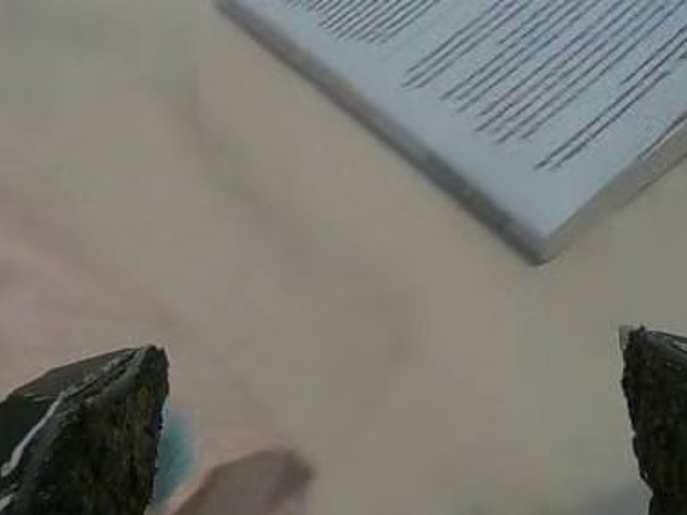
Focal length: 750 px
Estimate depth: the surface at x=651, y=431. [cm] 9.9 cm
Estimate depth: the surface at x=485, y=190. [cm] 22.2 cm
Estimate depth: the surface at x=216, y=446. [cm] 12.9 cm
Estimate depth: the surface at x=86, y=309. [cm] 15.3 cm
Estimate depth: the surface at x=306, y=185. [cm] 24.4 cm
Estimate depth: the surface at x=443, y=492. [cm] 17.7 cm
